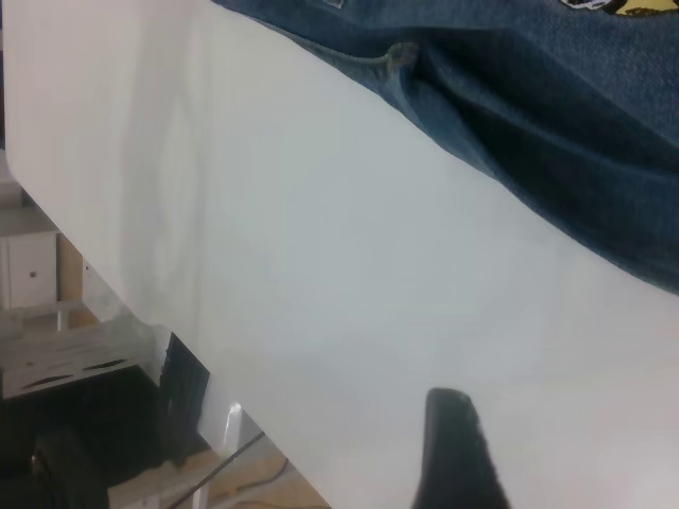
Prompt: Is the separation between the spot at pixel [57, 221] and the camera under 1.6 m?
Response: Yes

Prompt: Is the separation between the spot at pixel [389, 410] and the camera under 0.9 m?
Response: Yes

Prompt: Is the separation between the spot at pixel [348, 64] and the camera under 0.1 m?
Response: No

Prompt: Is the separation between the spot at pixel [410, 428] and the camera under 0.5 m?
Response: Yes

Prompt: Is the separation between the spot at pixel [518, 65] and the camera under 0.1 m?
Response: No

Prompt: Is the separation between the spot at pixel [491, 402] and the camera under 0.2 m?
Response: Yes

